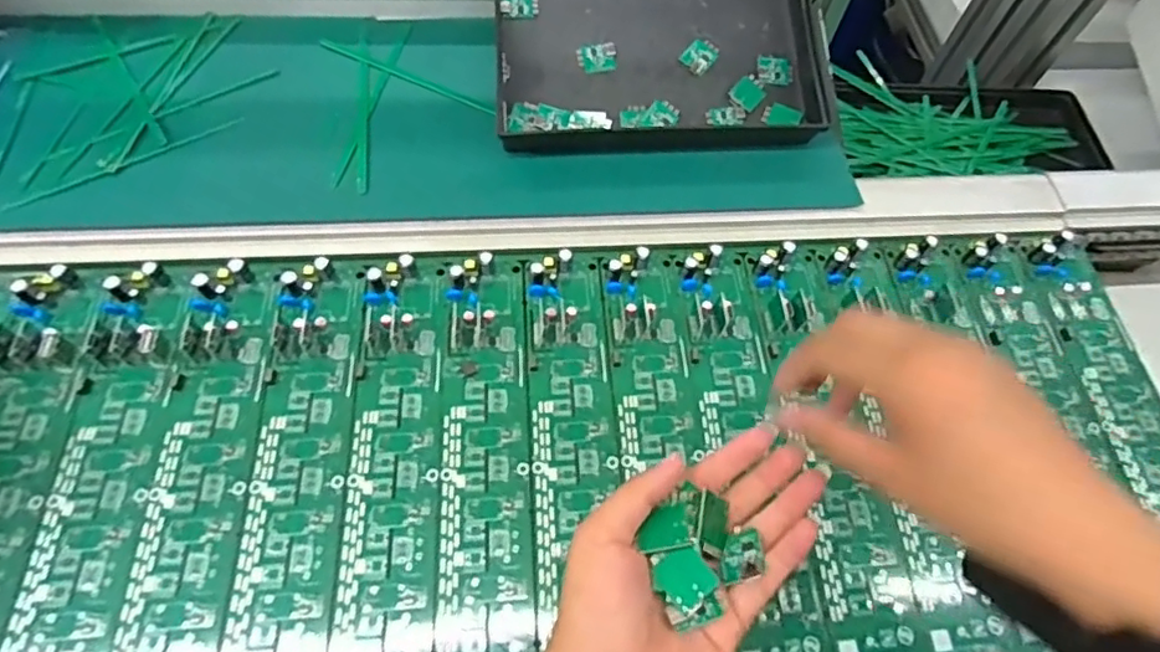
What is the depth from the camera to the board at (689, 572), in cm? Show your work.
Edge pixels: (658, 553), (697, 607)
True span parallel to the image plane ≈ 2.8 cm
Span in the image = √((697 − 658)² + (607 − 553)²) = 67 px
Focal length ≈ 690 px
Depth = focal length × true span / span in the image = 690 × 2.8 / 67 = 28.8 cm
